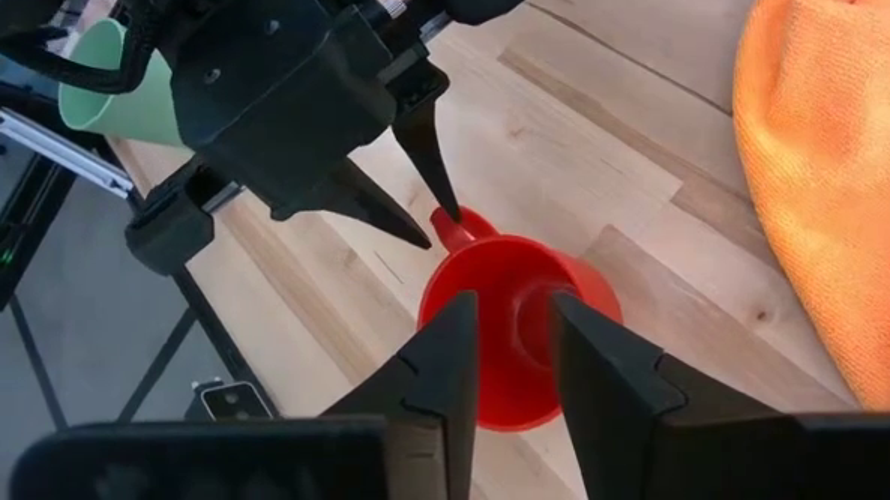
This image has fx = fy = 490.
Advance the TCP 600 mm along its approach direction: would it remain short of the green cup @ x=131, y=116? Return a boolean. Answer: false
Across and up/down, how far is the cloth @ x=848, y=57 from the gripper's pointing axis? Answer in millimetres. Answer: right: 146, up: 52
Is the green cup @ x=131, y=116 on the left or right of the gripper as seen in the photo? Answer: left
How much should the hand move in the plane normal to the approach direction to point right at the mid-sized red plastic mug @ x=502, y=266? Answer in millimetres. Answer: right: 1, down: 51
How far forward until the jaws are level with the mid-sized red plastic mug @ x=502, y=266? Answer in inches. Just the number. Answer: 5.3
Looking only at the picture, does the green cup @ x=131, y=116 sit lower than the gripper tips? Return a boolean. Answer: false
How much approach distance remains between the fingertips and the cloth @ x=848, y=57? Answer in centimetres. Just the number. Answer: 12.2
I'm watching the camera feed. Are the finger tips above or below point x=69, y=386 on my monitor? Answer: above
